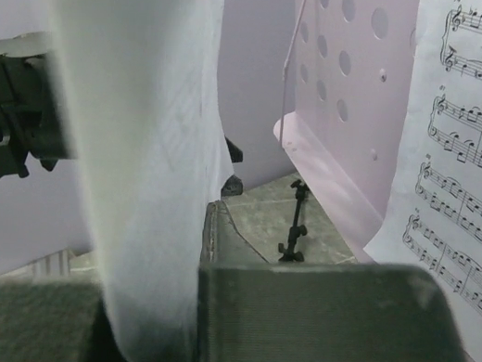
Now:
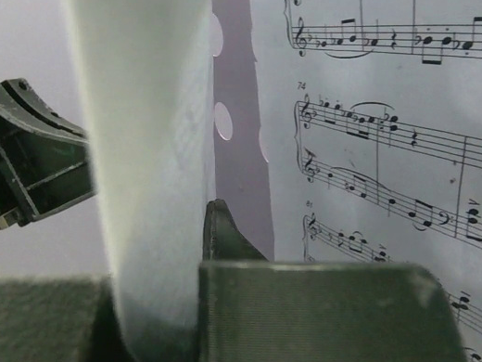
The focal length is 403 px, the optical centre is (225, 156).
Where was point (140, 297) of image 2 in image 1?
on the gripper
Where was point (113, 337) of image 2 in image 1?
on the gripper
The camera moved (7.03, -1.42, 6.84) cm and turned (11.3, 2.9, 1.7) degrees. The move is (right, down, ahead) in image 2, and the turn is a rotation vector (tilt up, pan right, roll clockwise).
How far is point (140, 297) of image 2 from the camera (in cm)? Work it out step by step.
Match in image 1: it moves with the camera, so can't triangulate
Estimated depth ≈ 4.1 cm
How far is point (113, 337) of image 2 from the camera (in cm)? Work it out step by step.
Match in image 1: it moves with the camera, so can't triangulate
Estimated depth ≈ 3.8 cm
